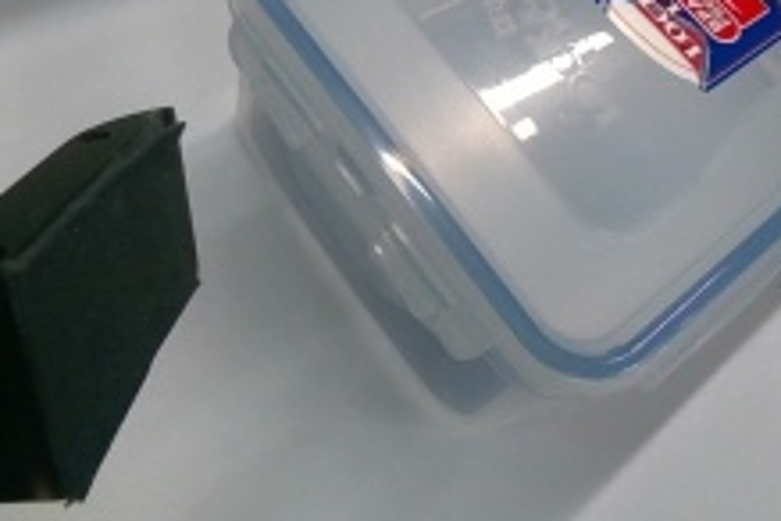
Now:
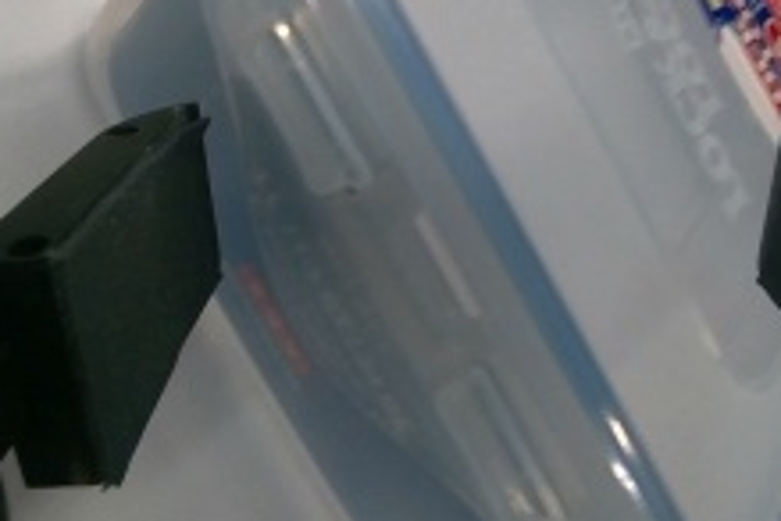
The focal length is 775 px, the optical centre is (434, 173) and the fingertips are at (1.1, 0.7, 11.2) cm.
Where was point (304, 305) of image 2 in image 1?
[323, 207]
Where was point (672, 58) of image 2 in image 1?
[547, 32]
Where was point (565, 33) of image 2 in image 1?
[447, 37]
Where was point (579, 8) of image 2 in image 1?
[462, 19]
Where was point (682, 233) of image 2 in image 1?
[552, 147]
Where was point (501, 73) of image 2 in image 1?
[400, 67]
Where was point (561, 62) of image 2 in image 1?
[442, 53]
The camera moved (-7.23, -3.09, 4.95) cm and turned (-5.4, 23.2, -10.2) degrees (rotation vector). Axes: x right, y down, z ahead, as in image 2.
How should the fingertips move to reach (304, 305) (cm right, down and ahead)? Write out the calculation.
In image 1: (323, 207)
Lens distortion: small
Without the rotation = (323, 207) rotated by (5.4, -23.2, 10.2) degrees = (-35, 78)
Disparity in x = -35 - 304 = -339 px
Pixels from centre = -35 - 434 = -469 px
Depth = (focal length * move right - pixels from centre * move ahead) / disparity = (775 * (-7.23) - (-469) * 4.95) / (-339) = (-5603.25 - (-2321.55)) / (-339) = -3281.7 / (-339) = 9.7 cm
Right of the camera = (x - centre x) * depth / focal length = (304 - 434) * 9.7 / 775 = -1.6 cm
Down from the camera = (y - centre y) * depth / focal length = (305 - 173) * 9.7 / 775 = 1.7 cm
Offset = (right, down, depth) - fingertips = (-1.6, 1.7, 9.7) - (1.1, 0.7, 11.2) = (-2.7, 1.0, -1.5) cm
Between the fingers? maybe
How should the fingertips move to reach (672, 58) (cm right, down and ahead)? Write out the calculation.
In image 1: (547, 32)
Lens distortion: small
Without the rotation = (547, 32) rotated by (5.4, -23.2, 10.2) degrees = (260, -54)
Disparity in x = 260 - 672 = -412 px
Pixels from centre = 260 - 434 = -174 px
Depth = (focal length * move right - pixels from centre * move ahead) / disparity = (775 * (-7.23) - (-174) * 4.95) / (-412) = (-5603.25 - (-861.3)) / (-412) = -4741.95 / (-412) = 11.5 cm
Right of the camera = (x - centre x) * depth / focal length = (672 - 434) * 11.5 / 775 = 3.5 cm
Down from the camera = (y - centre y) * depth / focal length = (58 - 173) * 11.5 / 775 = -1.7 cm
Offset = (right, down, depth) - fingertips = (3.5, -1.7, 11.5) - (1.1, 0.7, 11.2) = (2.4, -2.4, 0.3) cm
Between the fingers? no
